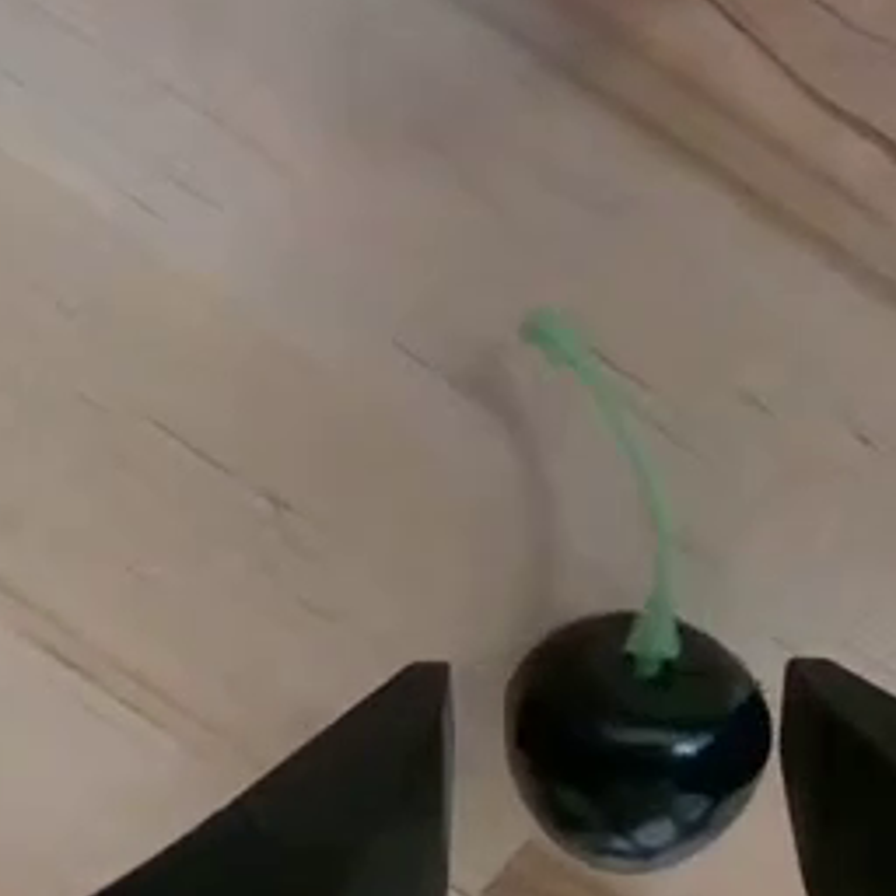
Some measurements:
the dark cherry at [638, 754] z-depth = 10.4 cm
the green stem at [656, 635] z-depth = 11.0 cm
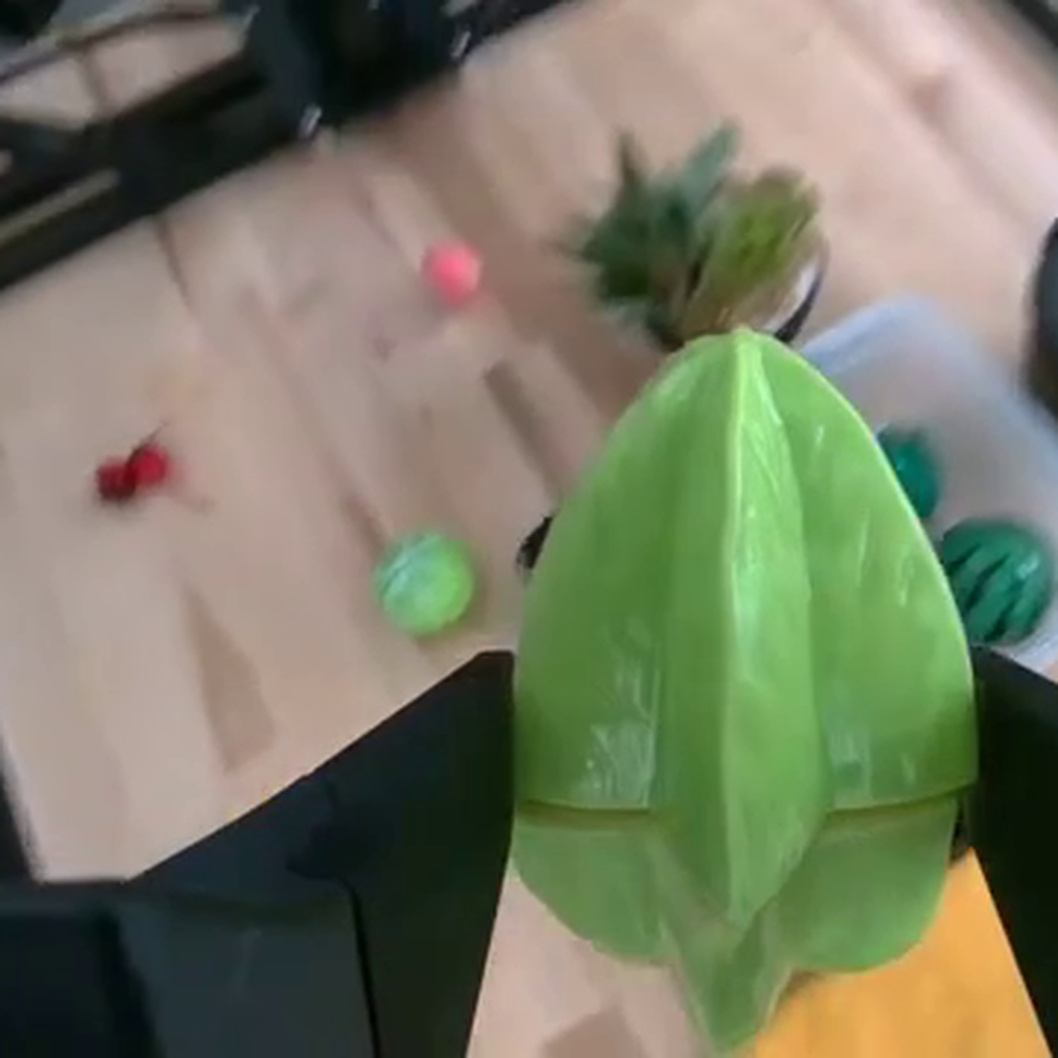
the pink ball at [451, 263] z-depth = 55.1 cm
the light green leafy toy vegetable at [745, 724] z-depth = 8.6 cm
